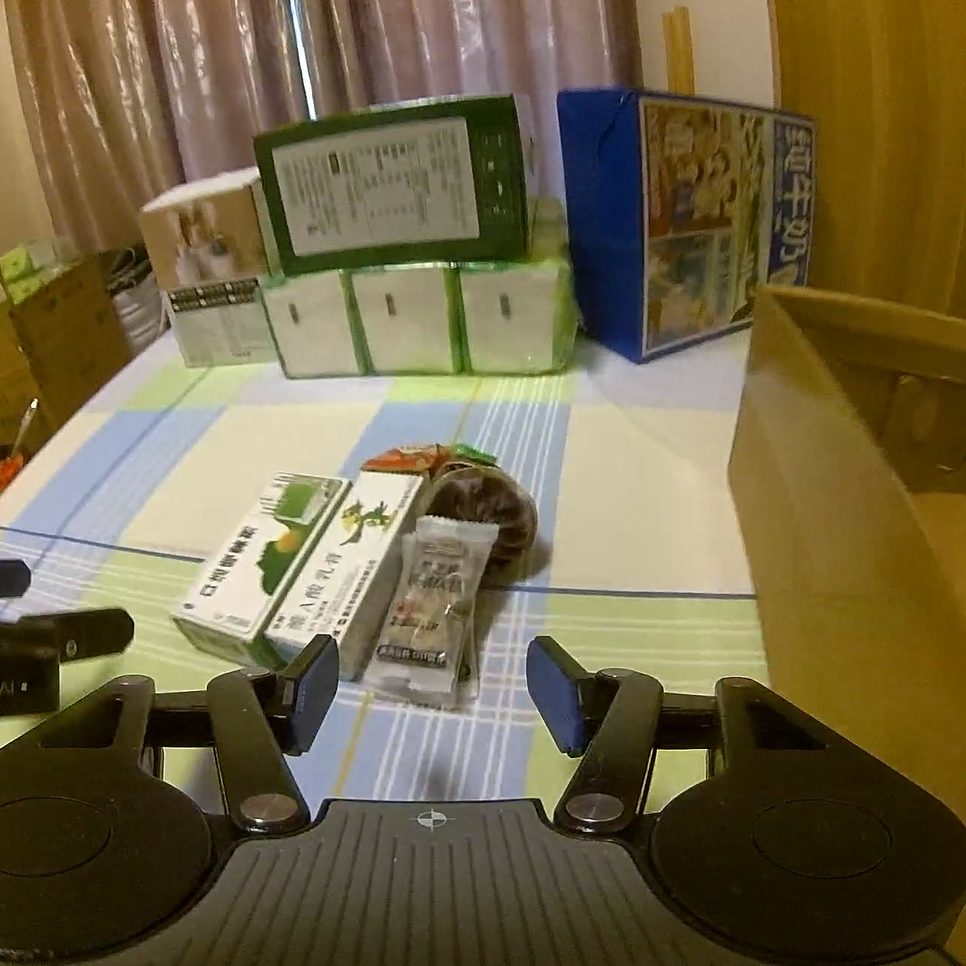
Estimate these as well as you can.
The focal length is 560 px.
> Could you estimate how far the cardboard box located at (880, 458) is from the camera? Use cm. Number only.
12.3
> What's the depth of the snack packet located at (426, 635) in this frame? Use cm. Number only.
24.0
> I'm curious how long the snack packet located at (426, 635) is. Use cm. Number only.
8.8
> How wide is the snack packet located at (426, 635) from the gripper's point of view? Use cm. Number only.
3.8
